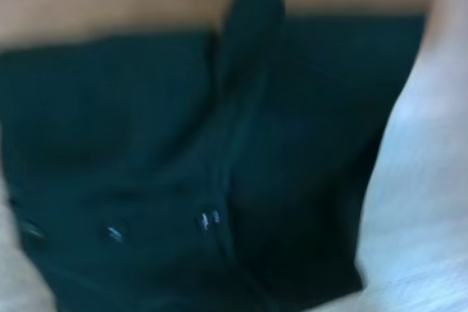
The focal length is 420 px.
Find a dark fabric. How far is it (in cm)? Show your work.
Position in the image: (189, 138)
Edges: (19, 227), (384, 126)
Span in pixels = sqrt((384 - 19)^2 + (227 - 126)^2) = 379 px
Physical span ≈ 24.7 cm
Depth = focal length * physical span / span in pixels = 420 * 24.7 / 379 = 27.4 cm
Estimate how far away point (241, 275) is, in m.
0.28
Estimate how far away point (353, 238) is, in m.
0.30
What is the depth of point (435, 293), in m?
0.33
